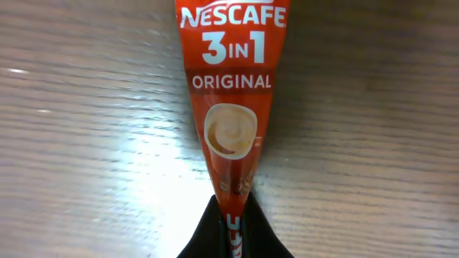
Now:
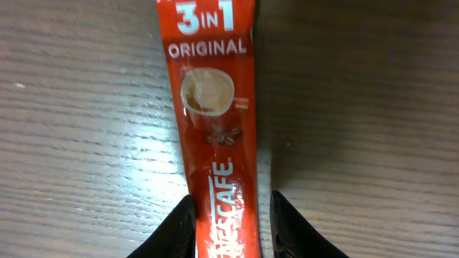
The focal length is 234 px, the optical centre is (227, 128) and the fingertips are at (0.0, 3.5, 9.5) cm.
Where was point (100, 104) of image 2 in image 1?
[116, 126]
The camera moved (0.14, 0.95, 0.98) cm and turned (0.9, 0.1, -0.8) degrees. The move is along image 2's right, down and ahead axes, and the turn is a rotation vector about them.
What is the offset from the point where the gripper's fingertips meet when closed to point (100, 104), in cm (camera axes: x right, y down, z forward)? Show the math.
In image 1: (116, 126)
Lens distortion: small
Without the rotation = (116, 126) rotated by (-0.9, -0.1, 0.8) degrees = (116, 128)
Disparity in y = 128 - 104 = 24 px
Pixels from centre = 128 - 128 = 0 px
Depth = (focal length * move down - pixels from centre * move ahead) / disparity = (234 * 0.95 - 0 * 0.98) / 24 = (222.3 - 0) / 24 = 222.3 / 24 = 9.3 cm
Right of the camera = (x - centre x) * depth / focal length = (100 - 227) * 9.3 / 234 = -5.0 cm
Down from the camera = (y - centre y) * depth / focal length = (104 - 128) * 9.3 / 234 = -1.0 cm
Offset = (right, down, depth) - fingertips = (-5.0, -1.0, 9.3) - (0.0, 3.5, 9.5) = (-5.0, -4.5, -0.2) cm
Between the fingers? no
